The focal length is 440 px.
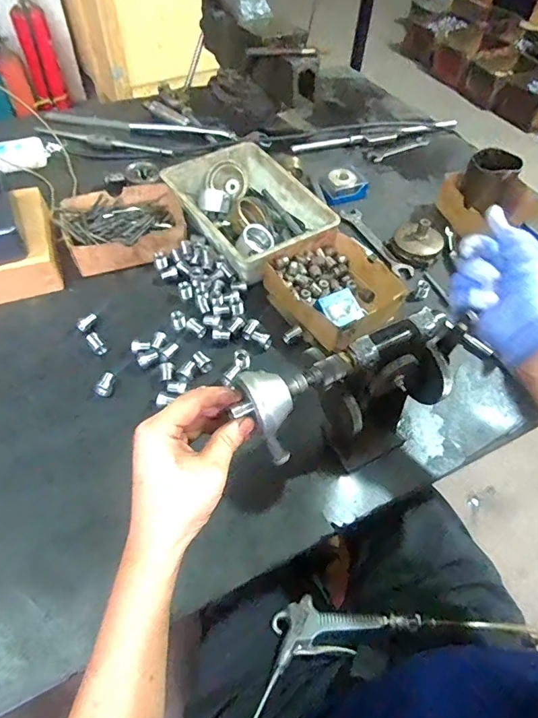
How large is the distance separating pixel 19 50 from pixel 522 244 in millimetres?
2336

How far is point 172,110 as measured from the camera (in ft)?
2.95

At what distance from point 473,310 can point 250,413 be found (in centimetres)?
23.7

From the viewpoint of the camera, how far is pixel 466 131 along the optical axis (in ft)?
8.05

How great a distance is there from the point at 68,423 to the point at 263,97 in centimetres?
79.5

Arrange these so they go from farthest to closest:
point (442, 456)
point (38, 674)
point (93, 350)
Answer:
point (93, 350) > point (442, 456) > point (38, 674)

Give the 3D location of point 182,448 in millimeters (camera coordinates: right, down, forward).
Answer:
(-59, 61, 298)

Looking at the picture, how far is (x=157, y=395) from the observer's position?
0.53 m

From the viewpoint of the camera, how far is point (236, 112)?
97.0 centimetres

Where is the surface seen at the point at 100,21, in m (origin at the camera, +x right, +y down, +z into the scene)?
(-0.684, -1.371, 1.802)

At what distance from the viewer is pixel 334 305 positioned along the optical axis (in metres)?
0.59

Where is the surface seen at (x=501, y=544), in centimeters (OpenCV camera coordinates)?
(55.1, 44.1, 104.5)

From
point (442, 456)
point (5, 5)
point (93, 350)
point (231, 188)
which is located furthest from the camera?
point (5, 5)

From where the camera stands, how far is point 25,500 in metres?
0.43

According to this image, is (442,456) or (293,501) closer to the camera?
(293,501)

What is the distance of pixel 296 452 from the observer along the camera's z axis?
48.4 centimetres

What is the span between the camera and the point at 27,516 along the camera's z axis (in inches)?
16.70

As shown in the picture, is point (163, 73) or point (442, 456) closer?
point (442, 456)

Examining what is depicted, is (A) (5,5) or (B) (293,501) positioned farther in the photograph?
(A) (5,5)

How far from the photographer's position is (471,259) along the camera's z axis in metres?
0.41

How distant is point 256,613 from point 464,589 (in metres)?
0.25

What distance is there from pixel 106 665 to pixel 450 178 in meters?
0.81

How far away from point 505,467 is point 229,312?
0.90 meters
